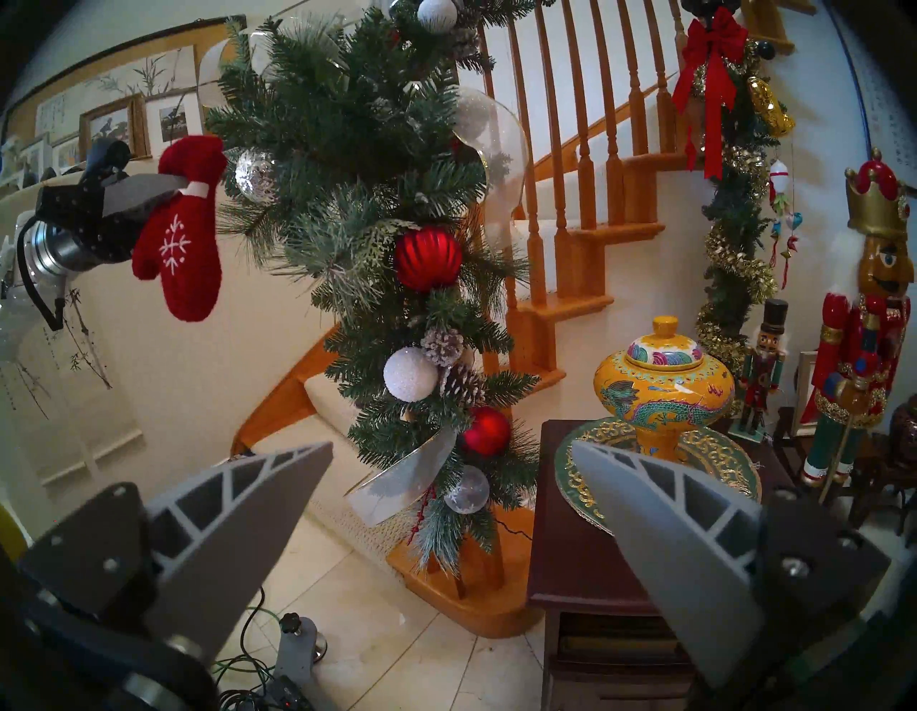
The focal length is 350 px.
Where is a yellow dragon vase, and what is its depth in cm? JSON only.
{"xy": [663, 386], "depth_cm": 32.7}
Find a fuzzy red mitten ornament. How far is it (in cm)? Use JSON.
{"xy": [176, 245], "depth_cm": 20.2}
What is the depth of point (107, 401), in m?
1.132
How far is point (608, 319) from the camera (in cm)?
101.7
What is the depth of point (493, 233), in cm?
39.7
